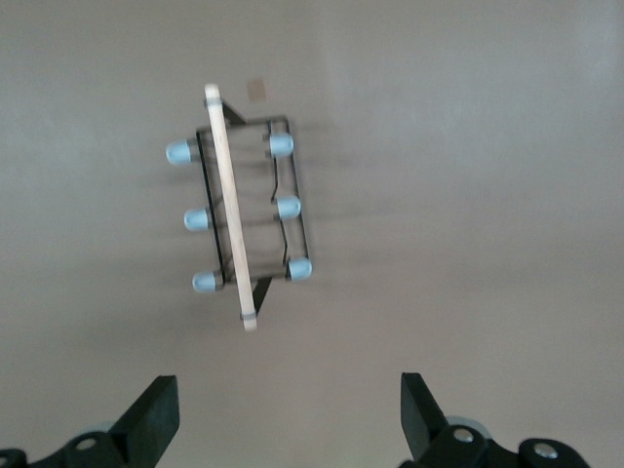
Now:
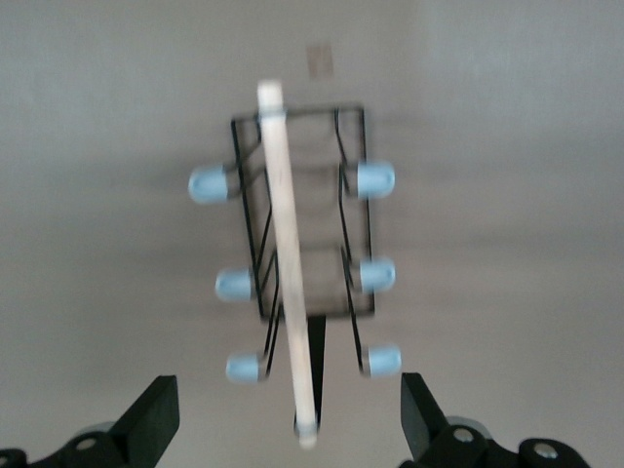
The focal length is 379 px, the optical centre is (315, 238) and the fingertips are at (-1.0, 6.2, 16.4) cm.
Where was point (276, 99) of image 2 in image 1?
[216, 94]
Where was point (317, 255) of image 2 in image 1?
[264, 229]
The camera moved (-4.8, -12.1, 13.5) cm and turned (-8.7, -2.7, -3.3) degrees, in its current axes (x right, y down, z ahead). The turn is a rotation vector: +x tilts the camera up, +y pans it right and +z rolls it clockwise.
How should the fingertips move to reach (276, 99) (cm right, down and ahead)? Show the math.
Same point in image 1: (216, 94)
Lens distortion: small
Corrected for the turn = (216, 94) rotated by (8.7, 2.7, 3.3) degrees = (239, 20)
Shift in y = 20 - 99 = -79 px
Pixels from centre = 20 - 238 = -218 px
Depth = (focal length * move down - pixels from centre * move ahead) / shift = (379 * (-12.1) - (-218) * 13.5) / (-79) = (-4585.9 - (-2943)) / (-79) = -1642.9 / (-79) = 20.8 cm
Right of the camera = (x - centre x) * depth / focal length = (276 - 315) * 20.8 / 379 = -2.1 cm
Down from the camera = (y - centre y) * depth / focal length = (99 - 238) * 20.8 / 379 = -7.6 cm
Offset = (right, down, depth) - fingertips = (-2.1, -7.6, 20.8) - (-1.0, 6.2, 16.4) = (-1.1, -13.8, 4.4) cm
Would closing now pinch that exact spot? no
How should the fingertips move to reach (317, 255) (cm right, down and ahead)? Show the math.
Same point in image 1: (264, 229)
Lens distortion: small
Corrected for the turn = (264, 229) rotated by (8.7, 2.7, 3.3) degrees = (284, 169)
Shift in y = 169 - 255 = -86 px
Pixels from centre = 169 - 238 = -69 px
Depth = (focal length * move down - pixels from centre * move ahead) / shift = (379 * (-12.1) - (-69) * 13.5) / (-86) = (-4585.9 - (-931.5)) / (-86) = -3654.4 / (-86) = 42.5 cm
Right of the camera = (x - centre x) * depth / focal length = (317 - 315) * 42.5 / 379 = 0.2 cm
Down from the camera = (y - centre y) * depth / focal length = (255 - 238) * 42.5 / 379 = 1.9 cm
Offset = (right, down, depth) - fingertips = (0.2, 1.9, 42.5) - (-1.0, 6.2, 16.4) = (1.2, -4.3, 26.1) cm
Would closing now pinch that exact spot? no
